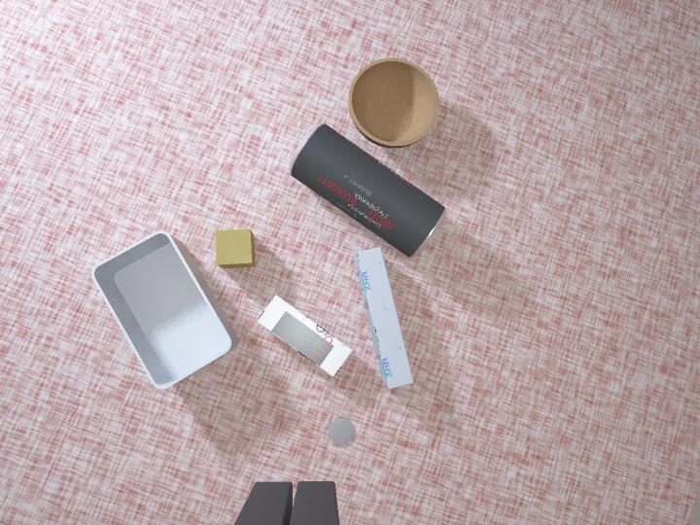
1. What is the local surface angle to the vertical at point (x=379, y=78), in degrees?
31
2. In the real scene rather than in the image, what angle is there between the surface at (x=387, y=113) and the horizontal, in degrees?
0
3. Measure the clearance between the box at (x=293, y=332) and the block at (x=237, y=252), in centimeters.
3
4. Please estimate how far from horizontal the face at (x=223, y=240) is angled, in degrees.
0
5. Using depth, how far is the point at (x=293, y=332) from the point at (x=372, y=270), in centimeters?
8
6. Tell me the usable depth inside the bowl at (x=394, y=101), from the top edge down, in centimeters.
3
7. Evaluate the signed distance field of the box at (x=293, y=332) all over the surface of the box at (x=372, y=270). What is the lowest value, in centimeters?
2
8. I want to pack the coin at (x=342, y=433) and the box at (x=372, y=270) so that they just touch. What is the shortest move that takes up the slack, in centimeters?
4
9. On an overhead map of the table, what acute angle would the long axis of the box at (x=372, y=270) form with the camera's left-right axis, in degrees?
77
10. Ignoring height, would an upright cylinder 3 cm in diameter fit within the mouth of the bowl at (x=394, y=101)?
yes
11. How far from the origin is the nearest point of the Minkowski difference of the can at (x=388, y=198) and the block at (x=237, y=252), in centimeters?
6
